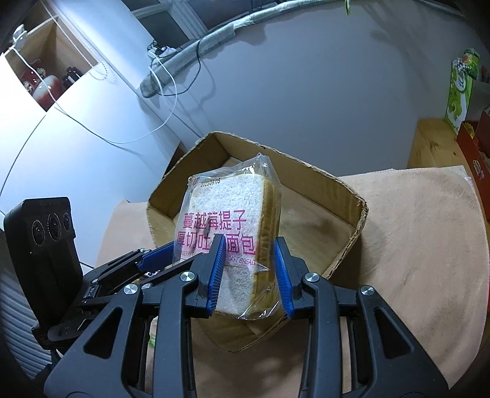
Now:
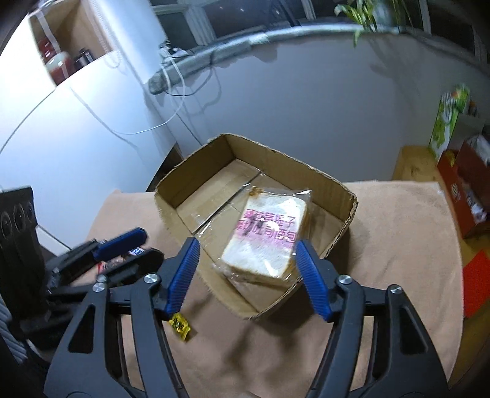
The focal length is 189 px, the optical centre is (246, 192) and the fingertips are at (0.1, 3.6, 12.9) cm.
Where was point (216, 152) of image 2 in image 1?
[207, 153]
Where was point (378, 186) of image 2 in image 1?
[395, 177]
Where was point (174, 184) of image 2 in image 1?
[166, 193]
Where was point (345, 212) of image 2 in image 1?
[355, 217]
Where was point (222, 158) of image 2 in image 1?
[215, 158]
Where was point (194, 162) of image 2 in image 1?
[183, 168]
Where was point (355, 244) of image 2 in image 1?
[368, 255]
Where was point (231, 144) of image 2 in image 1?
[222, 142]
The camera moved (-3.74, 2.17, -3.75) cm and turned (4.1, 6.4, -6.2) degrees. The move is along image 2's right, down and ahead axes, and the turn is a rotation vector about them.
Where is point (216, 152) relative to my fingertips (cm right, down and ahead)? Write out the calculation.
In image 1: (207, 153)
Lens distortion: small
With the camera's turn undone = (207, 153) rotated by (-4.1, -6.4, 6.2) degrees = (189, 161)
Parallax in x = 189 - 216 = -27 px
Pixels from centre = 189 - 246 = -57 px
Depth = (focal length * move right - pixels from centre * move ahead) / parallax = (189 * (-3.74) - (-57) * (-3.75)) / (-27) = (-706.86 - 213.75) / (-27) = -920.61 / (-27) = 34.1 cm
Right of the camera ~ -5.6 cm
Down from the camera ~ -7.5 cm
Offset = (right, down, depth) - fingertips = (-5.6, -7.5, 34.1) - (0.1, 3.6, 12.9) = (-5.7, -11.1, 21.2) cm
Between the fingers? no
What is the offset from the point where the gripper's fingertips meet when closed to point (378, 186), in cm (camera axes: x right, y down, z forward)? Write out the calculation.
In image 1: (395, 177)
Lens distortion: too large to triangulate
Estimated depth ~ 23.3 cm
Right of the camera ~ 19.8 cm
Down from the camera ~ -0.9 cm
Offset = (right, down, depth) - fingertips = (19.8, -0.9, 23.3) - (0.1, 3.6, 12.9) = (19.7, -4.5, 10.4) cm
Between the fingers? no
